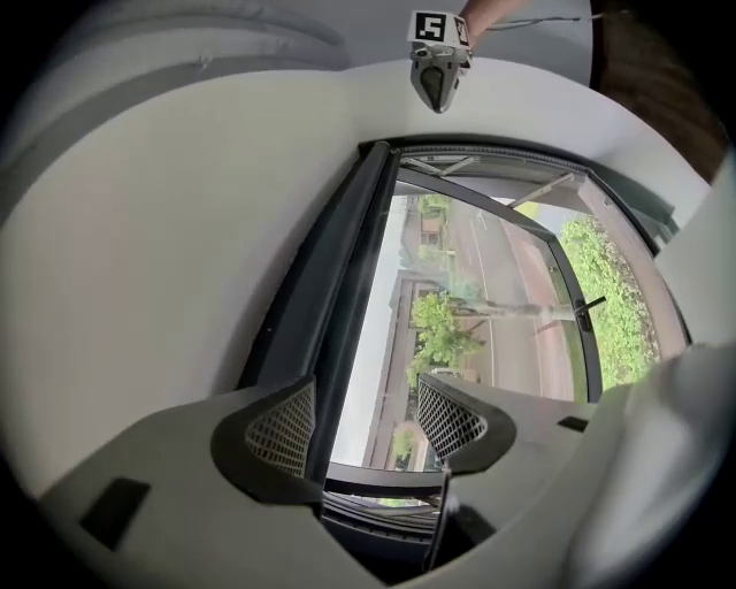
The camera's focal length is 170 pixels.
**Does this frame include the rail? Yes or no?**
yes

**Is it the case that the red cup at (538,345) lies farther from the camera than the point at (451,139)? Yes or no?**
I can't answer that: there isn't a red cup in the photo.

